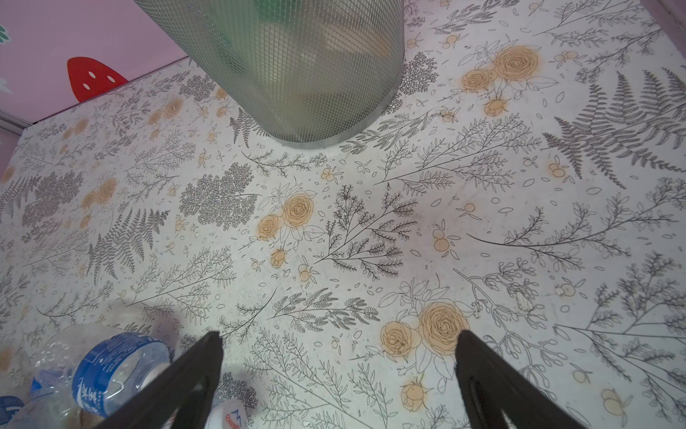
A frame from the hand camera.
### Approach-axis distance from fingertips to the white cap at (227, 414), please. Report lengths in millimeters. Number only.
45

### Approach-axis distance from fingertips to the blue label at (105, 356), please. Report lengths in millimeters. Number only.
80

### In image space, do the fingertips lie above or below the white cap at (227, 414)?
above

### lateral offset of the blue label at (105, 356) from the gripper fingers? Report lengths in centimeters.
22.1 left

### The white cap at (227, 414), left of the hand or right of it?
left

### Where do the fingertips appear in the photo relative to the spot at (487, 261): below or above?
below

